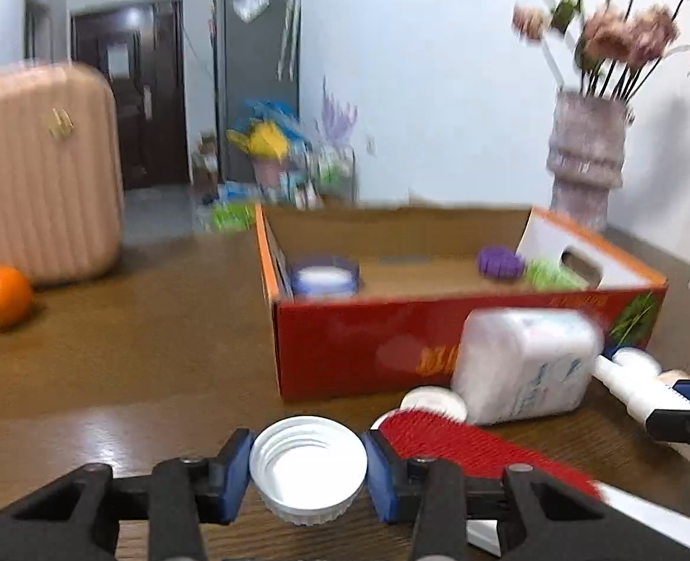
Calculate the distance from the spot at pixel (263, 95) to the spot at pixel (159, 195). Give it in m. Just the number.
1.96

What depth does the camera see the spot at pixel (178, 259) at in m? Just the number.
0.50

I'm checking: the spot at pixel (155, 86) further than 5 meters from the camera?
No.

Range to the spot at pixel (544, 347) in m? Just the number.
0.23

